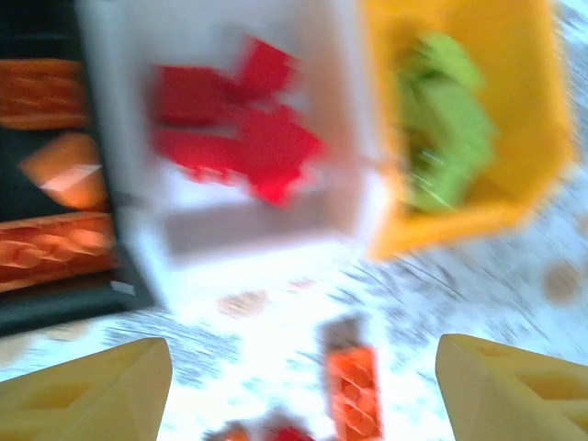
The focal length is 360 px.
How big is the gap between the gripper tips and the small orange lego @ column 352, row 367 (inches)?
6.0 in away.

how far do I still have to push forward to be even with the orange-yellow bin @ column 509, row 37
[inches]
7.0 in from the fingertips.

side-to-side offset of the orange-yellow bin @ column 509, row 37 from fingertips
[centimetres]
Maybe 12.8 cm right.

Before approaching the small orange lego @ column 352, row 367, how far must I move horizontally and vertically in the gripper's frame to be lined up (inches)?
Move 1.3 in right and 4.5 in down.

